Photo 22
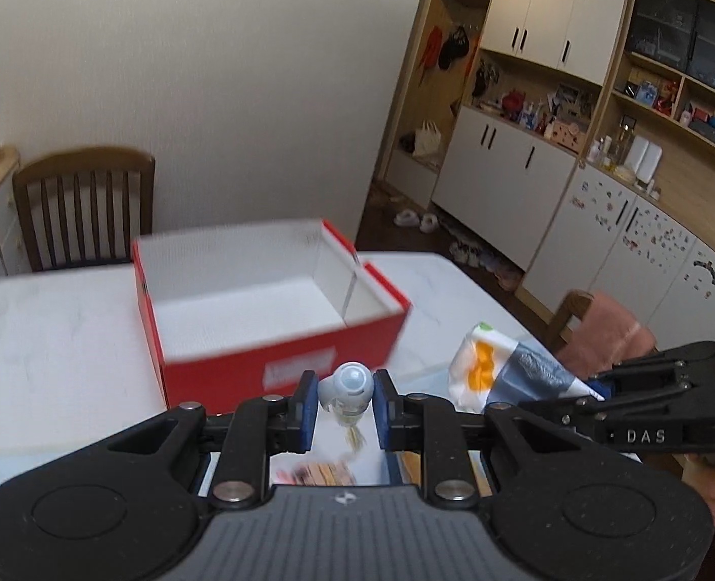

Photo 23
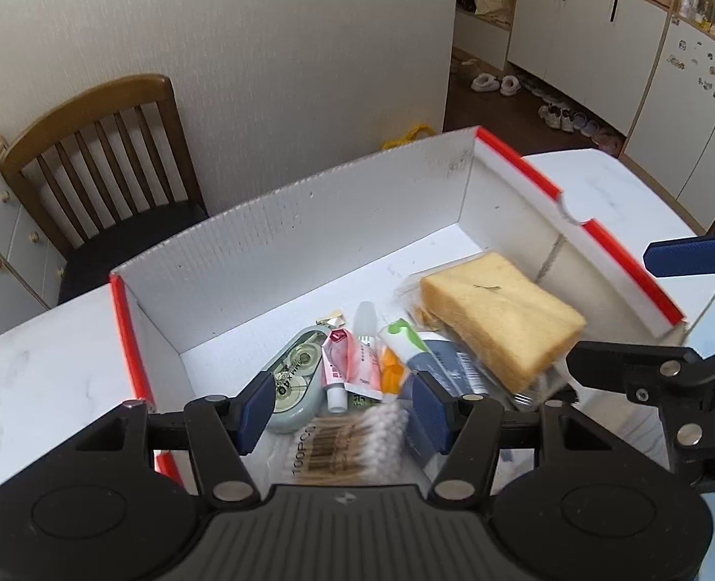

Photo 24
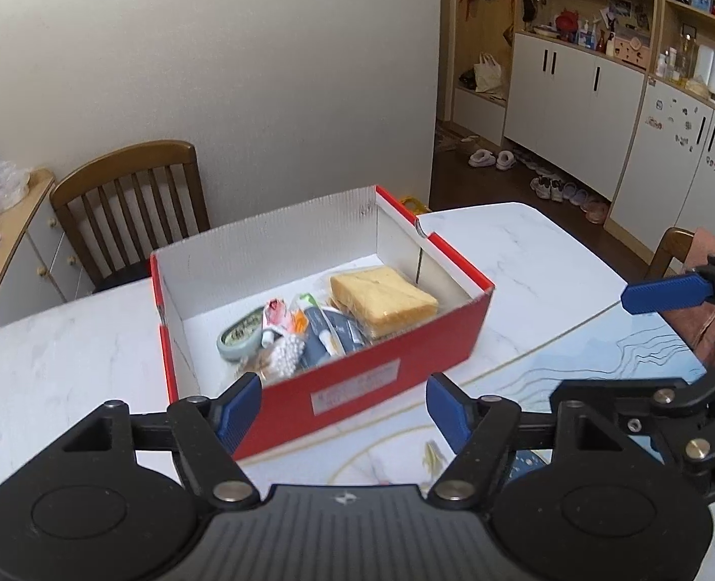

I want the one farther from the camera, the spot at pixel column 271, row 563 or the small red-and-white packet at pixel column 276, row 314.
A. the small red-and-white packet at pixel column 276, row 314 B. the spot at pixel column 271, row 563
A.
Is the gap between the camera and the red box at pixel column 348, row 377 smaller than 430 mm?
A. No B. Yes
B.
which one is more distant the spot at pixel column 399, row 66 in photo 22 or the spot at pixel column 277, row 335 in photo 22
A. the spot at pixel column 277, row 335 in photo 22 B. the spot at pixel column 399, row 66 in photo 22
B.
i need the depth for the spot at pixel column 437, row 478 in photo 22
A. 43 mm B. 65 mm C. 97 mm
B.
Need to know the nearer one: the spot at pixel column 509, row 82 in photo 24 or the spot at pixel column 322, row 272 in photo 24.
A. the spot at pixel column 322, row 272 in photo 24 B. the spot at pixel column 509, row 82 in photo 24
A.
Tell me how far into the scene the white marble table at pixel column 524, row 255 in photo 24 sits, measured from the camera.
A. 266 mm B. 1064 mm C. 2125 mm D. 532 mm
D.
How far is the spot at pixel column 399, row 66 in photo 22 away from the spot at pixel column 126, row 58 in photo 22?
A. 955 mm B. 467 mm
A.
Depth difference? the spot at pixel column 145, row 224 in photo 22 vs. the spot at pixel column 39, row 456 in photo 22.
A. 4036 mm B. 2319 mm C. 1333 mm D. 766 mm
D.
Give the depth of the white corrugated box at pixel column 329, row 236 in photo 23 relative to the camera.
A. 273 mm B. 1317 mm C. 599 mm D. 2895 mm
A.
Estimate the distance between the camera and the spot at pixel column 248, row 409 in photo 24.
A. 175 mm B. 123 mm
B.
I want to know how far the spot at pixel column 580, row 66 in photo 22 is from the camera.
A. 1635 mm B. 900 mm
A.
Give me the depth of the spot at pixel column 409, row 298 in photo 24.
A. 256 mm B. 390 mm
B.
